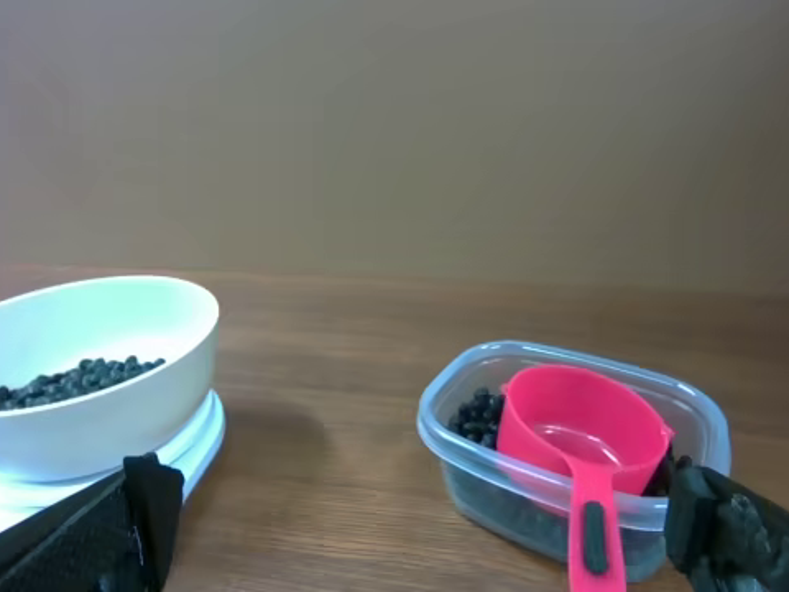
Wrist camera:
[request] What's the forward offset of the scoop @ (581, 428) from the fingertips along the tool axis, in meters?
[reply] 0.188 meters
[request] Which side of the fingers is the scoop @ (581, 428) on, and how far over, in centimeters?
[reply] 9.4 centimeters to the right
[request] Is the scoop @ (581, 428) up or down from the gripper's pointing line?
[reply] down
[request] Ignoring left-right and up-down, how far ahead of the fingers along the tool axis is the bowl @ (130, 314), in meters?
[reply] 0.279 meters
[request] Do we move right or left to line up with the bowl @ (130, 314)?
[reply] left
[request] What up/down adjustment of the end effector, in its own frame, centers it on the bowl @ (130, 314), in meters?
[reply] 0.106 meters down
